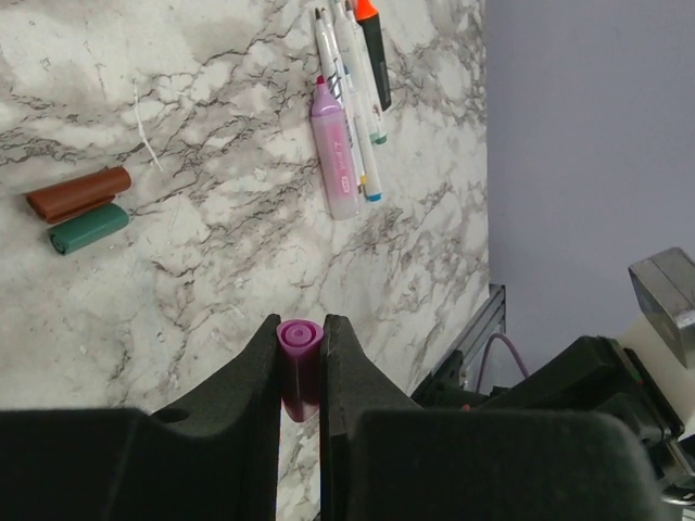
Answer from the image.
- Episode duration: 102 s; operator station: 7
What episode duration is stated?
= The stated episode duration is 102 s.
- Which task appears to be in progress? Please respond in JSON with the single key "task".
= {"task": "picking up or sorting pens and caps"}
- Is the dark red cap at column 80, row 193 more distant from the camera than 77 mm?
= Yes.
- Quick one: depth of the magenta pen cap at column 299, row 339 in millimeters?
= 119
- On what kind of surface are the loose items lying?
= A white and grey marble-patterned surface
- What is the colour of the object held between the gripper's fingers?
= The object held between the gripper's fingers is magenta.
